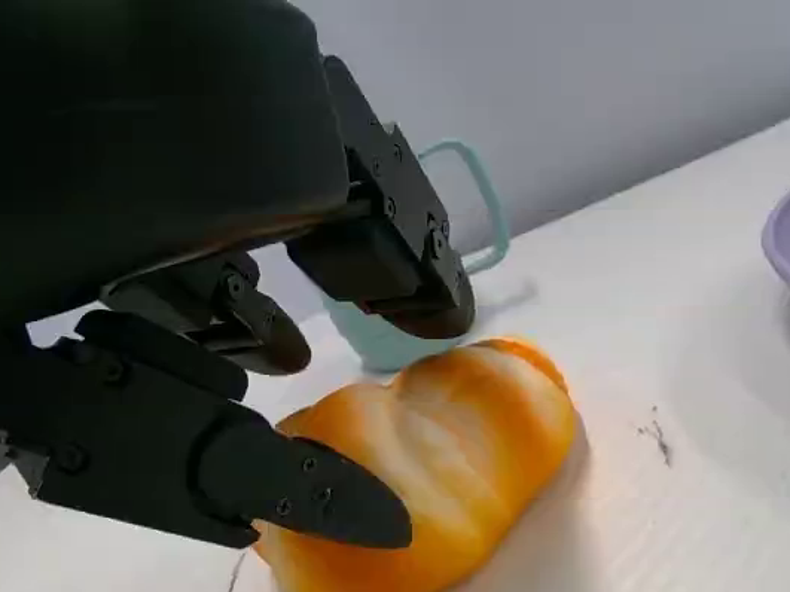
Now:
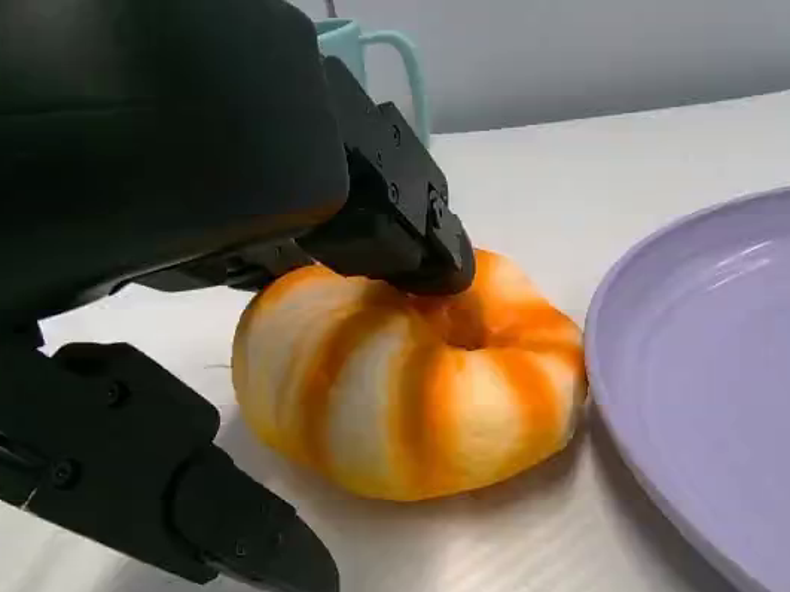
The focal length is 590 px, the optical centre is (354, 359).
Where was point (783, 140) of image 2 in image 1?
out of view
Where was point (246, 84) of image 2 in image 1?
on the gripper
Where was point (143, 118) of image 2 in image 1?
on the gripper
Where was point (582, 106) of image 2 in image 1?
[616, 183]
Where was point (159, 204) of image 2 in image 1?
on the gripper
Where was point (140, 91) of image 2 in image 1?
on the gripper
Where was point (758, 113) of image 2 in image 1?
out of view
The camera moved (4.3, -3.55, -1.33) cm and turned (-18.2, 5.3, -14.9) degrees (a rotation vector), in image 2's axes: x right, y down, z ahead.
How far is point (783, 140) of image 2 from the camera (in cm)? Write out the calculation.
Same point in image 1: out of view, so can't triangulate
Estimated depth ~ 31.2 cm
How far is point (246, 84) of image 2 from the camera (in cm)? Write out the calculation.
Same point in image 1: it moves with the camera, so can't triangulate
Estimated depth ~ 7.1 cm
